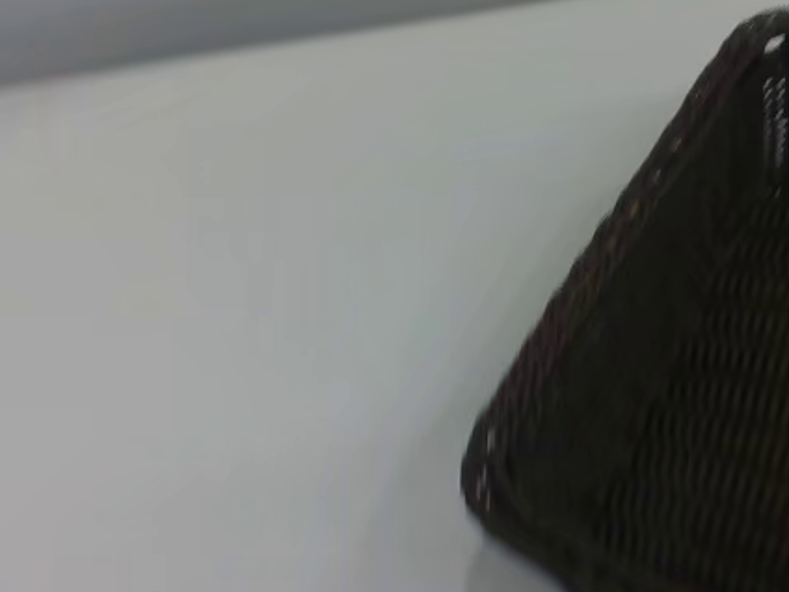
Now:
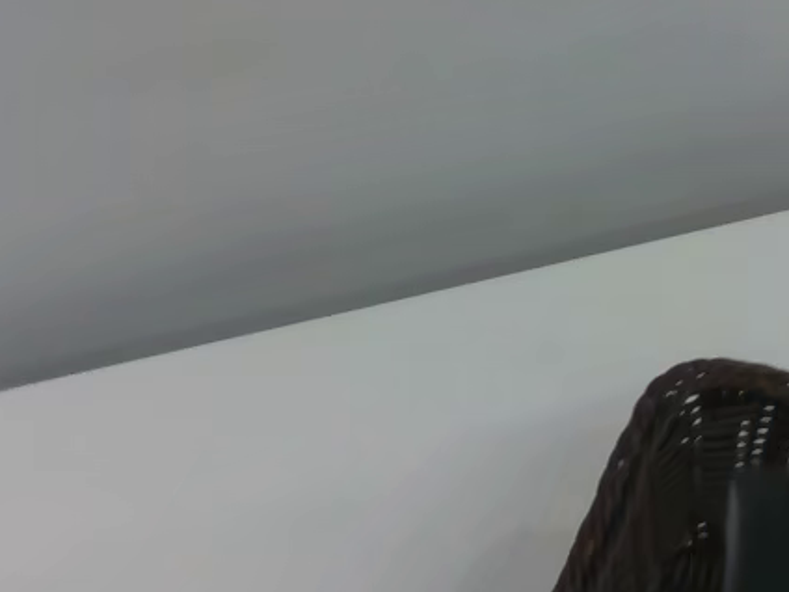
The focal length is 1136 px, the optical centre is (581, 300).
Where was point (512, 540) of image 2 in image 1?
[613, 189]
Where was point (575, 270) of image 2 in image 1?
out of view
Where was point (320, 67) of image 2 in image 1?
out of view
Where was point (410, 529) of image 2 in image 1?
[526, 175]
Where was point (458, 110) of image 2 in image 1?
out of view
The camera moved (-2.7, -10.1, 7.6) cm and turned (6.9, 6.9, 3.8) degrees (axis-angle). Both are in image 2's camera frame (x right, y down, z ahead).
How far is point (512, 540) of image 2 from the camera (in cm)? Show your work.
Match in image 1: (613, 189)
Lens distortion: small
Corrected for the turn = (613, 189) rotated by (-6.9, -6.9, -3.8) degrees = (473, 329)
Parallax in y = 329 − 540 = -211 px
Pixels from centre = 329 − 300 = 29 px
Depth = (focal length × move down − pixels from centre × move ahead) / parallax = (1136 × (-10.1) − 29 × 7.6) / (-211) = (-11473.6 − 220.4) / (-211) = -11694 / (-211) = 55.4 cm
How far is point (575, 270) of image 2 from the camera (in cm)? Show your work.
Match in image 1: out of view, so can't triangulate
Depth ≈ 68.4 cm
